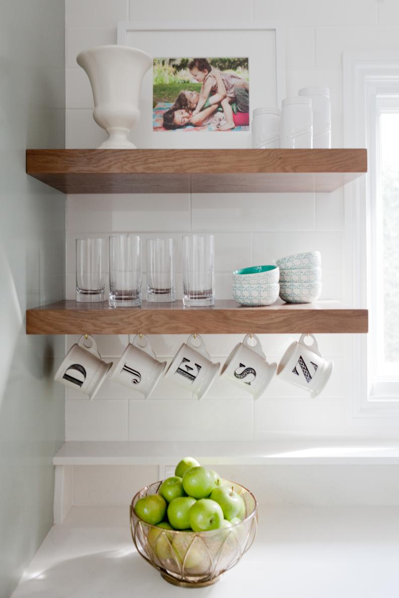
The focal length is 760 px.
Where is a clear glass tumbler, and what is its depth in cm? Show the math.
Position in the image: (125, 271)
Edges: (124, 234), (125, 307)
Apparent span = sqrt((125 - 124)^2 + (307 - 234)^2) = 73 px
Real span: about 15.1 cm
Depth = focal length * real span / apparent span = 760 * 15.1 / 73 = 157.2 cm
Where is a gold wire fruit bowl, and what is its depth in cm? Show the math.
Position in the image: (194, 546)
Edges: (137, 548), (254, 539)
Apparent span = sqrt((254 - 137)^2 + (548 - 539)^2) = 117 px
Real span: about 22.6 cm
Depth = focal length * real span / apparent span = 760 * 22.6 / 117 = 146.8 cm
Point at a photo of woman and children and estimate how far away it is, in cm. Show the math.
Position in the image: (200, 93)
Edges: (152, 95), (248, 93)
Apparent span = sqrt((248 - 152)^2 + (95 - 93)^2) = 96 px
Real span: about 22.6 cm
Depth = focal length * real span / apparent span = 760 * 22.6 / 96 = 178.9 cm
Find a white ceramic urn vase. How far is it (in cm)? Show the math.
Position in the image: (115, 89)
Edges: (113, 45), (119, 148)
Apparent span = sqrt((119 - 113)^2 + (148 - 45)^2) = 103 px
Real span: about 21.6 cm
Depth = focal length * real span / apparent span = 760 * 21.6 / 103 = 159.4 cm
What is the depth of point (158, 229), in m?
1.82
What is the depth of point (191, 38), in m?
1.80
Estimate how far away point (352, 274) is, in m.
1.82
